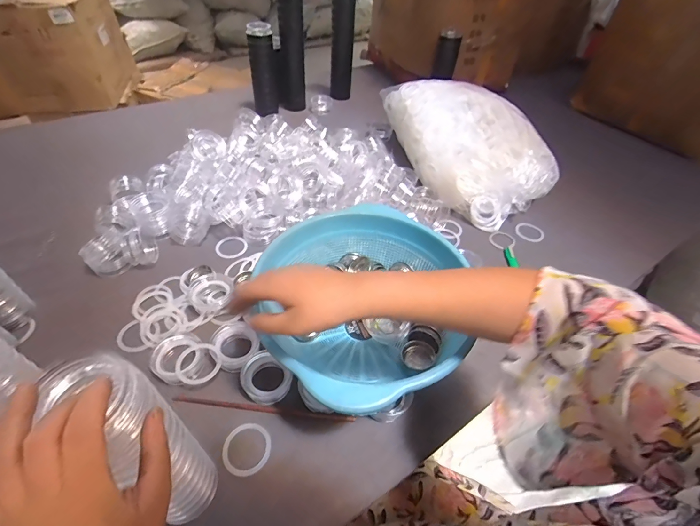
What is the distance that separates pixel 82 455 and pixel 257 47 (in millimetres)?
1028

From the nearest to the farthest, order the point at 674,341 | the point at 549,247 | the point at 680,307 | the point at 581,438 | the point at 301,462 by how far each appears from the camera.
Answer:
the point at 674,341 < the point at 581,438 < the point at 301,462 < the point at 549,247 < the point at 680,307

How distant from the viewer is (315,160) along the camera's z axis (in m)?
0.795

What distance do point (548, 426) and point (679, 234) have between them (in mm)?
1144

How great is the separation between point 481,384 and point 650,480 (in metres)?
0.294

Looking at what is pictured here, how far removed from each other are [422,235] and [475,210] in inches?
11.63

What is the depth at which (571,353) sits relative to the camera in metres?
0.278

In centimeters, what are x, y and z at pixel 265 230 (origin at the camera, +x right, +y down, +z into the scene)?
(-16.4, -6.4, 69.0)

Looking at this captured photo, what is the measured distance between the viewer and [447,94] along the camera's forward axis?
0.853 meters

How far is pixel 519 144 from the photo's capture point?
792 millimetres

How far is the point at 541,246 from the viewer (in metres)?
0.758

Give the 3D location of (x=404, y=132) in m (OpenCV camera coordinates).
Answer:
(0.140, -0.332, 0.906)

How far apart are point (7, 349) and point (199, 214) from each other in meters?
0.336

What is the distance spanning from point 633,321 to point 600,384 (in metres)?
0.053

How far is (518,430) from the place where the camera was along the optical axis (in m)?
0.307

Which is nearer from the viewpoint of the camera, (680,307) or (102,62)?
(680,307)

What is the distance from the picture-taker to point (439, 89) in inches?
34.47

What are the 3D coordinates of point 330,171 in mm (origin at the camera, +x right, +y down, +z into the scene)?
(-45, -208, 801)

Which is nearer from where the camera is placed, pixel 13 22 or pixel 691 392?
pixel 691 392

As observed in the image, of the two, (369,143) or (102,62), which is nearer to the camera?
(369,143)

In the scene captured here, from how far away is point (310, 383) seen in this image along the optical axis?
352mm

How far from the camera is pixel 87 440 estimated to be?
19.9 cm

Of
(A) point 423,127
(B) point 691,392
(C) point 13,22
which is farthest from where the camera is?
(C) point 13,22
